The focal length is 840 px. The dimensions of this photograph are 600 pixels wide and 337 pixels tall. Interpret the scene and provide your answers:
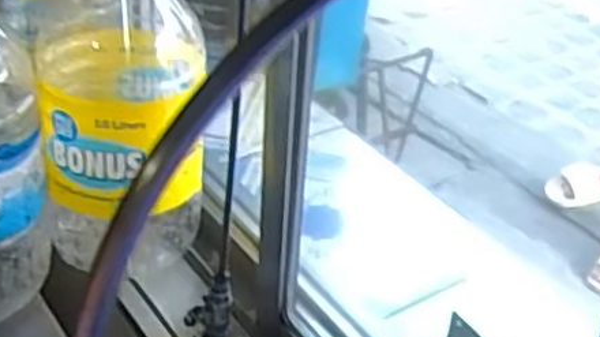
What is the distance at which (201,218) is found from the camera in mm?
1220

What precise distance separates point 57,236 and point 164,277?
153 millimetres

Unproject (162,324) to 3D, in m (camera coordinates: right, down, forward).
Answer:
(-0.174, 0.197, 1.080)

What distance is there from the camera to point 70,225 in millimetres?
1164

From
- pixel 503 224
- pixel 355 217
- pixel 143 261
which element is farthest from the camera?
pixel 503 224

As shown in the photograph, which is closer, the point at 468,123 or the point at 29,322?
the point at 29,322

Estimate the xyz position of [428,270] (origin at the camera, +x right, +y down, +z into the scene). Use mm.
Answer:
(185, 147, 1201)

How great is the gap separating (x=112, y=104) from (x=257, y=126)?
23.18 inches

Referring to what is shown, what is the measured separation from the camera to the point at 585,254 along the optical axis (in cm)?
204.0

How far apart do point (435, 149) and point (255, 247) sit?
141.1cm

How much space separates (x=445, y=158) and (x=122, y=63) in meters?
1.486

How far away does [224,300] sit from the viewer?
101.0cm

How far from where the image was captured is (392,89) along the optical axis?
8.534 feet

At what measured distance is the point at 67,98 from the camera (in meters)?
0.965

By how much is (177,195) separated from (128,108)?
6.09 inches

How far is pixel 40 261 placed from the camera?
102.5 cm

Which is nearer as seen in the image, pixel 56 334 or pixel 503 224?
pixel 56 334

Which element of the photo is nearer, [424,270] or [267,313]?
[267,313]

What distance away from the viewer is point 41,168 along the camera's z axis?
976 millimetres

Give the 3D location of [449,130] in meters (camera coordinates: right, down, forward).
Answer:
(0.463, -0.118, 2.571)

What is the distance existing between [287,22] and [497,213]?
208.6cm

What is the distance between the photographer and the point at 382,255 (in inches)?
49.27

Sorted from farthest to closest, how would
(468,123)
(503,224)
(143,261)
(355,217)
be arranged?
(468,123) → (503,224) → (355,217) → (143,261)
